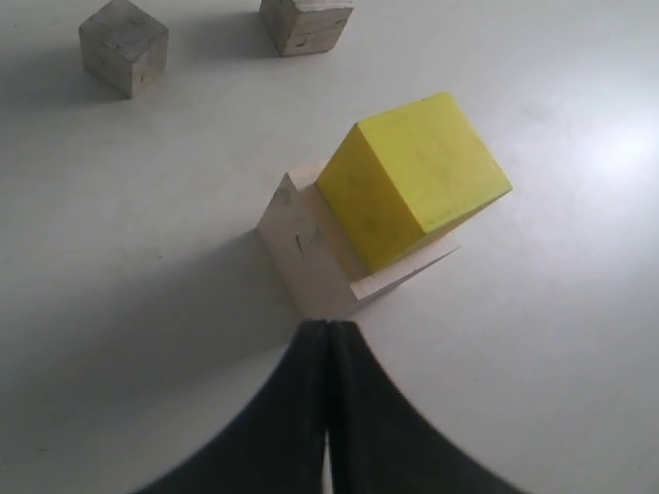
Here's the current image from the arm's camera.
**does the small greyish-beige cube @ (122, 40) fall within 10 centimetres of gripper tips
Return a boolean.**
false

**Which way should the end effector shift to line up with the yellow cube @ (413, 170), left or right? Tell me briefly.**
Easy: right.

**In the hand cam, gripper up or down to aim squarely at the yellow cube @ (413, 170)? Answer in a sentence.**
Camera frame says up.

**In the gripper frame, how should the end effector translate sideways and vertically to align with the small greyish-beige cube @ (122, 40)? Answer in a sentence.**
You'd move 13.2 centimetres to the left and 6.7 centimetres up.

